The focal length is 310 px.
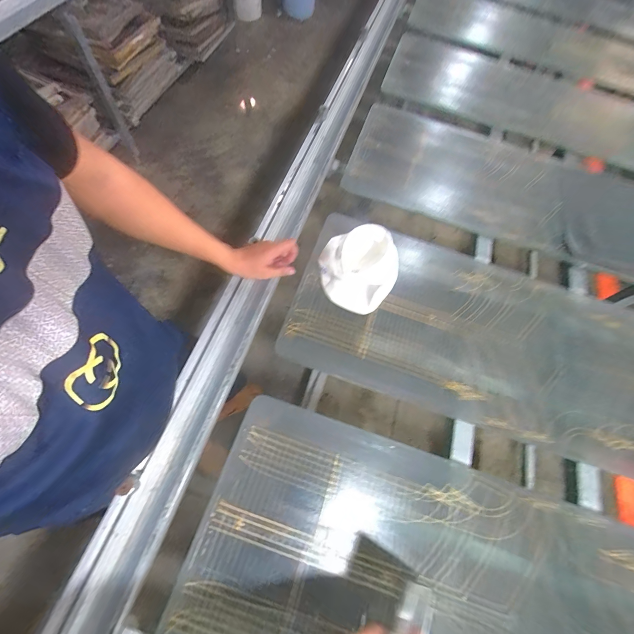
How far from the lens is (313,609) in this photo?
17.76 inches

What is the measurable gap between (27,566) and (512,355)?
1606 millimetres

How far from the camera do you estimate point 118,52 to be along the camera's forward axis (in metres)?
1.41

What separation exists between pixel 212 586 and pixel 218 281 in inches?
18.40

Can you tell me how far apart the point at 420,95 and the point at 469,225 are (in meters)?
0.52

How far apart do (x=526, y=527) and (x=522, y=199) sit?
30.72 inches

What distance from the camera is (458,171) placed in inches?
35.06

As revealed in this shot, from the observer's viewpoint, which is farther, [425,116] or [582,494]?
[425,116]

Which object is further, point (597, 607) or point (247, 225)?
point (247, 225)

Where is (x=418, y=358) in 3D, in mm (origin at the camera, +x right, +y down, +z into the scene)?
(209, 86, 640)

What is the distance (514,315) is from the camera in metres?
0.69

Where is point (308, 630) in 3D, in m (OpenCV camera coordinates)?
(-0.012, 0.446, 0.439)

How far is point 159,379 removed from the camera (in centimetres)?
37.8

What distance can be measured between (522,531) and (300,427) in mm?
405

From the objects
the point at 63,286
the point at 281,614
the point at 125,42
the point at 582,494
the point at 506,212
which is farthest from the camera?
the point at 125,42

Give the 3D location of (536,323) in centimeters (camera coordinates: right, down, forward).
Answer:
(49.0, 1.4, 68.8)

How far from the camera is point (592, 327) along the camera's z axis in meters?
0.69

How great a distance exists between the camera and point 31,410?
8.66 inches

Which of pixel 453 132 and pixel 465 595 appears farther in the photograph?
pixel 453 132

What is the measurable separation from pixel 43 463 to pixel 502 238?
3.145 ft

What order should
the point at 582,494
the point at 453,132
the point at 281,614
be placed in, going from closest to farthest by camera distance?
1. the point at 281,614
2. the point at 582,494
3. the point at 453,132

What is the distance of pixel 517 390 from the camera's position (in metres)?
0.61

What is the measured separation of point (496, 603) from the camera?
471 mm
